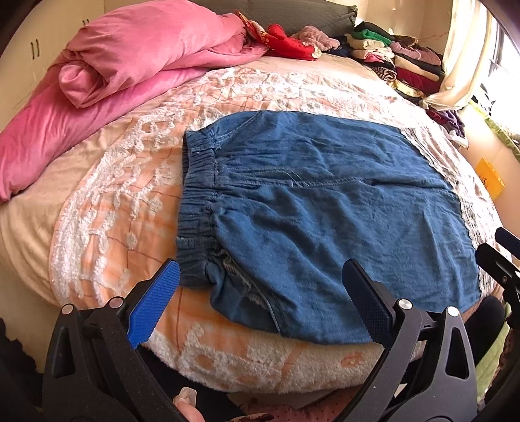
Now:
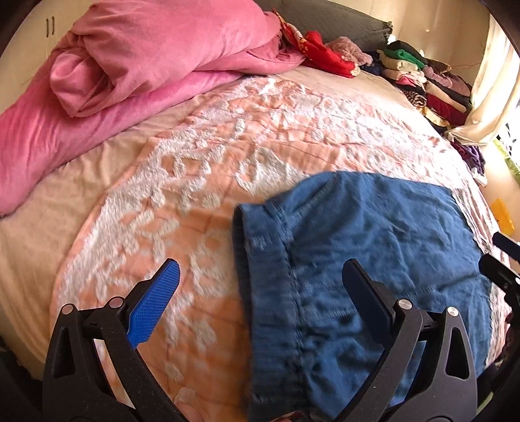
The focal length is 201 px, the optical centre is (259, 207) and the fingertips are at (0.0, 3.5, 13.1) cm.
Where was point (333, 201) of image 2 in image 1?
[254, 126]
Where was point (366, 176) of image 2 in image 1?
[288, 112]
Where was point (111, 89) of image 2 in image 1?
[106, 85]
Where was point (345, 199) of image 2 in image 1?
[263, 123]
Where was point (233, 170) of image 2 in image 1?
[189, 124]
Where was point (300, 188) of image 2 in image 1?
[226, 120]
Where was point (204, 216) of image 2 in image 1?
[167, 150]
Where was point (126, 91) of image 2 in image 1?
[116, 85]
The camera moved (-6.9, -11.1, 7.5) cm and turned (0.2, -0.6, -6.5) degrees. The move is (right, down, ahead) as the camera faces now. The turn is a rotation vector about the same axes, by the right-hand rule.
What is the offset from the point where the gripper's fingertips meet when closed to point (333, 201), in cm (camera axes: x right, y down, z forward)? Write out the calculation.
In image 1: (254, 126)
Lens distortion: too large to triangulate
Depth ≈ 20.0 cm
Right of the camera ≈ 7.8 cm
Down from the camera ≈ -0.6 cm
From the fingertips = (right, down, depth) − fingertips = (7.8, -0.6, 20.0) − (0.0, 3.5, 13.1) = (7.8, -4.1, 6.9) cm
If I closed now, would that point be between the fingertips? no
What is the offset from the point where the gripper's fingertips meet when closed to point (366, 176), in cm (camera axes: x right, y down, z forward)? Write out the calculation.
In image 1: (288, 112)
Lens distortion: too large to triangulate
Depth ≈ 23.6 cm
Right of the camera ≈ 14.1 cm
Down from the camera ≈ -4.1 cm
From the fingertips = (right, down, depth) − fingertips = (14.1, -4.1, 23.6) − (0.0, 3.5, 13.1) = (14.1, -7.6, 10.5) cm
If I closed now, would that point be between the fingertips? no
